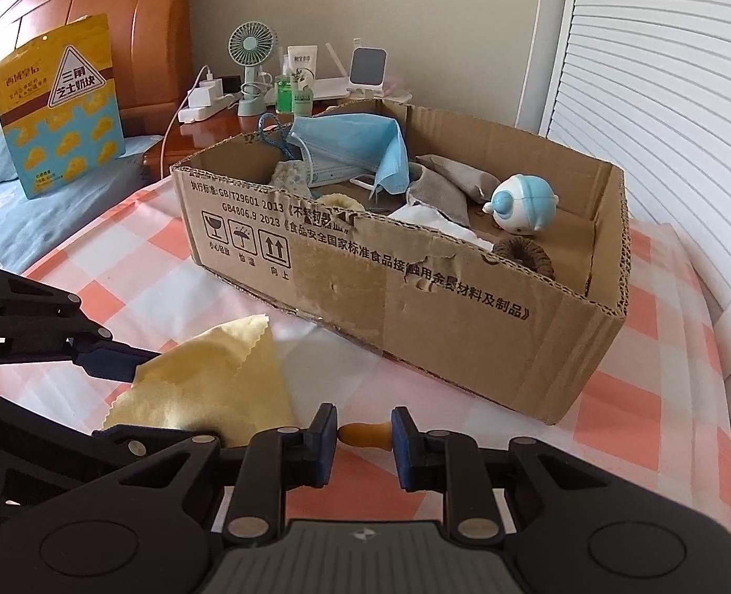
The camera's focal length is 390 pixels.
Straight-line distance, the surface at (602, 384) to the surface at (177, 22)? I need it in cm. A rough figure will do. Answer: 96
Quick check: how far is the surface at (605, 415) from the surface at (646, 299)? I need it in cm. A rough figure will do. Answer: 14
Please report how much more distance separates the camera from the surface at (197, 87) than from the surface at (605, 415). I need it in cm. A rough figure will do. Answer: 54
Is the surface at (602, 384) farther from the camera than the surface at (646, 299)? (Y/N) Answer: N.
